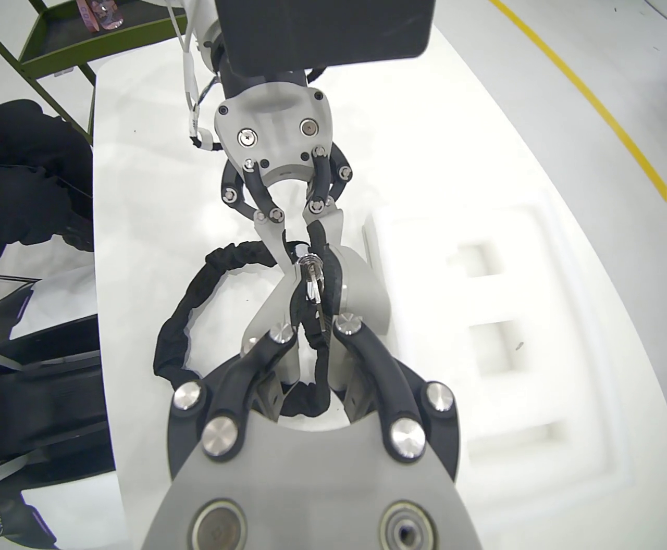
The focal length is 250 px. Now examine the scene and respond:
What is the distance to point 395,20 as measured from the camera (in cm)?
6.7

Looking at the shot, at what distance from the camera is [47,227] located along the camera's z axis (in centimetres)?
49.1

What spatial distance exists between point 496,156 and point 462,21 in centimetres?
191.2

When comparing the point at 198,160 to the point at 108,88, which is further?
the point at 108,88

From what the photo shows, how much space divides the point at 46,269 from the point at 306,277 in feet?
4.08

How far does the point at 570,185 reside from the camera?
3.419ft

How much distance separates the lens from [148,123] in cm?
36.3

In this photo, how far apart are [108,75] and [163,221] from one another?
329mm

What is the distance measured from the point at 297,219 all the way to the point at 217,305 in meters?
0.14

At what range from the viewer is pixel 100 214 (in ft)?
1.05

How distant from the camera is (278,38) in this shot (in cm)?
6.6

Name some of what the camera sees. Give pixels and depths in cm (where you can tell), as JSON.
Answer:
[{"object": "lock", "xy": [302, 254]}, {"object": "key", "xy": [311, 285], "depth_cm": 12.3}]

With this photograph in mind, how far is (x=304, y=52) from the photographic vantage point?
0.07 m

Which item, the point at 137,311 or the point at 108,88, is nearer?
the point at 137,311

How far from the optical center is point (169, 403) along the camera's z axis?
25.6 cm

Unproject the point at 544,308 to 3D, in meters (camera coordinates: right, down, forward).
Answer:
(0.227, 0.039, 0.236)

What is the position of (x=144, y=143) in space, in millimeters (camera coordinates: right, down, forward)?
(-253, -183, 351)

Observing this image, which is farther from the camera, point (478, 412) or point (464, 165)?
point (464, 165)
